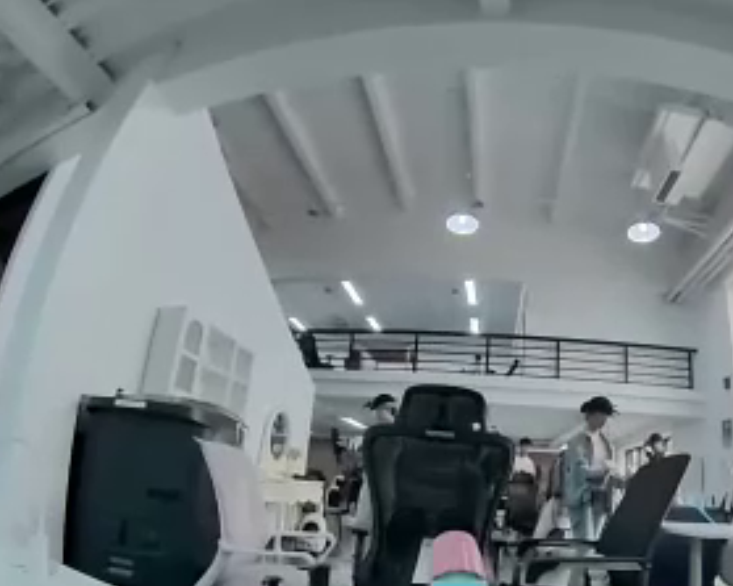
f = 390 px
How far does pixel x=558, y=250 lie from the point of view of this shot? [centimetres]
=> roughly 614.7 centimetres
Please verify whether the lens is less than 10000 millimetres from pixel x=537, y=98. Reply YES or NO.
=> YES
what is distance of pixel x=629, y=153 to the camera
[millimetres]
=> roughly 4791 millimetres
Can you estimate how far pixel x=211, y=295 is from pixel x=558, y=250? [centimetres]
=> roughly 518.9 centimetres
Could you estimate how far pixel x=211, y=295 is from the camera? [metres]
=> roughly 3.493 metres
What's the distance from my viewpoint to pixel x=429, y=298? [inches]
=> roughly 270.3 inches
